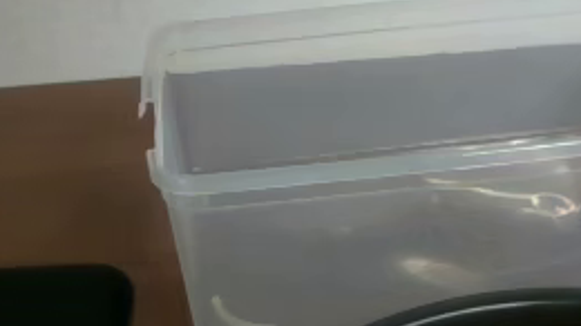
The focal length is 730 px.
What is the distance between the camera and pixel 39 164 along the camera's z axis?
19.37 inches

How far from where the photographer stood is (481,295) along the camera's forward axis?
0.334m

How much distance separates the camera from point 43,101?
1.898ft

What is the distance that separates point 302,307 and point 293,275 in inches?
0.82

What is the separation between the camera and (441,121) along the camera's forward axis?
1.586 ft

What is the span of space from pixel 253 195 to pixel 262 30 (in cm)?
16.7

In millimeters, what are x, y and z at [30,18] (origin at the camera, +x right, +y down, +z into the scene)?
(-214, -118, 579)

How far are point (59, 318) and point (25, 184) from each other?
163mm

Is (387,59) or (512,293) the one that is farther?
(387,59)

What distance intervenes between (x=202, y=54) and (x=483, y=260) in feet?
0.655

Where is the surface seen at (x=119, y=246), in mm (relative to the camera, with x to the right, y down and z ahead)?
(-98, 48, 408)

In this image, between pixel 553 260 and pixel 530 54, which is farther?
pixel 530 54

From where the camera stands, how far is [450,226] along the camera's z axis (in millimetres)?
330

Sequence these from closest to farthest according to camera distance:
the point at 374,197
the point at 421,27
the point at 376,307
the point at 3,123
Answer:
the point at 374,197 → the point at 376,307 → the point at 421,27 → the point at 3,123

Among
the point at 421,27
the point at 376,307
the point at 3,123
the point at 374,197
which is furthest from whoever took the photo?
the point at 3,123

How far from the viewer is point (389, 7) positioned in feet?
1.491

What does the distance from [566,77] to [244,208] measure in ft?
0.906

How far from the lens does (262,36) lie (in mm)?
437

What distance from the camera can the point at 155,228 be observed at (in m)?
0.422

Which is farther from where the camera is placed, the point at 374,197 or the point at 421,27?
the point at 421,27

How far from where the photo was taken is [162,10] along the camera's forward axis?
1.934 feet

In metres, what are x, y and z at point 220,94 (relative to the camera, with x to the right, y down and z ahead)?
(-0.044, -0.042, 0.446)

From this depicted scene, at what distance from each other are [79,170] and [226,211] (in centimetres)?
21.5
